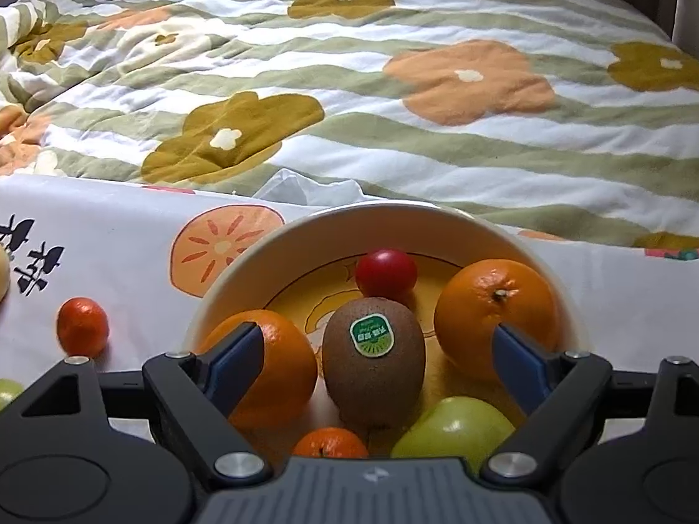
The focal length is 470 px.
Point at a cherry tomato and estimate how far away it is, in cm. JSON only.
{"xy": [386, 274], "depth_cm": 24.9}
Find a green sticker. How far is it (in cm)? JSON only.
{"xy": [373, 336], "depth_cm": 20.5}
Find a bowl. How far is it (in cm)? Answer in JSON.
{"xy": [300, 271], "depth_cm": 27.3}
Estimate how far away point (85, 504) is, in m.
0.042
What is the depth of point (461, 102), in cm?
70.8
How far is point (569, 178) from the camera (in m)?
0.575
